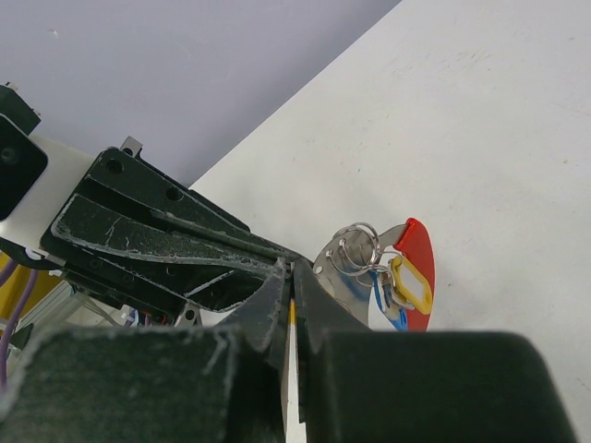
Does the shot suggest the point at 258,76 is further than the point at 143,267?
Yes

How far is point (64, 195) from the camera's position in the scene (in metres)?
0.177

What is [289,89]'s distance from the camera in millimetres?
720

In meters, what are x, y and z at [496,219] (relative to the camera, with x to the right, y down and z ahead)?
(0.173, -0.004, 0.310)

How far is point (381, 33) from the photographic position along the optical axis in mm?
616

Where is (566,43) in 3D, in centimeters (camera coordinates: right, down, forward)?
(28.4, -19.0, 37.5)

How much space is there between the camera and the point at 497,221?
12.16 inches

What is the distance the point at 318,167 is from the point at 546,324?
0.327 metres

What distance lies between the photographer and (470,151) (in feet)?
1.203

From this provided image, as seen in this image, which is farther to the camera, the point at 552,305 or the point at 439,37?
the point at 439,37

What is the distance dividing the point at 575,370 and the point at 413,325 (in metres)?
0.112

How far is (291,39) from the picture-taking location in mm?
668

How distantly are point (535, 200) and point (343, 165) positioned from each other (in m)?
0.227

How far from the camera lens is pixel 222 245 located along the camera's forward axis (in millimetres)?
177

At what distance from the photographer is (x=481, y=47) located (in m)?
0.448

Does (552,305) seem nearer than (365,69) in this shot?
Yes

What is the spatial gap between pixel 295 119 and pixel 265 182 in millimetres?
136
